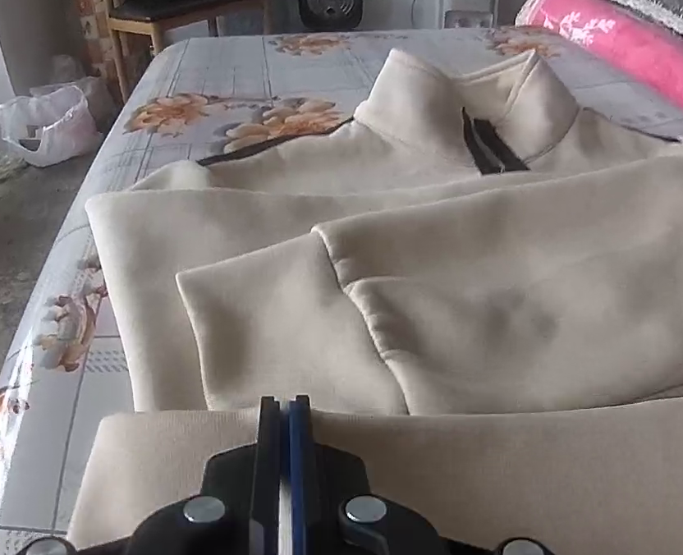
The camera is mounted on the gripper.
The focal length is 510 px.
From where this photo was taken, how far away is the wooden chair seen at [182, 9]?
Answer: 113.4 cm
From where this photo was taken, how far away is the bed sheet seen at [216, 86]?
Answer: 46.6 cm
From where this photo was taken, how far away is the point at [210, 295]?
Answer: 21.1 cm
